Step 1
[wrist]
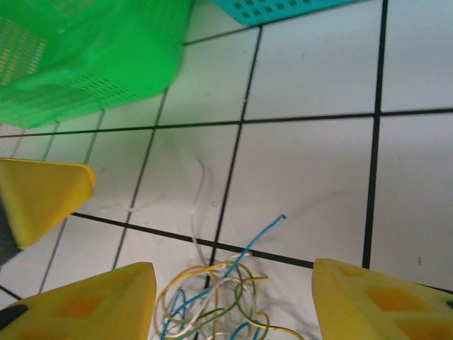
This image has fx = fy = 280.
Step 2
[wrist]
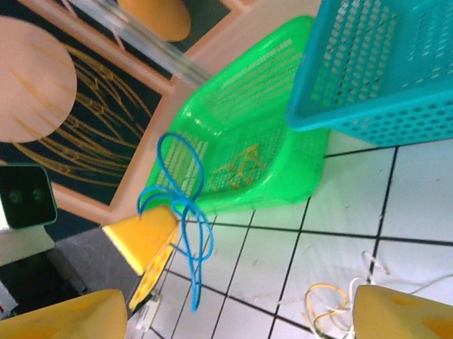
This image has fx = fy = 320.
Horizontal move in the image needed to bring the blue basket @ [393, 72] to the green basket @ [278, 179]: left.
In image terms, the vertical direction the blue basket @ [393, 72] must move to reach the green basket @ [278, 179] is down.
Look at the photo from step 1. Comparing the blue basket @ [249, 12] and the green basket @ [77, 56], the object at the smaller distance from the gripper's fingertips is the green basket.
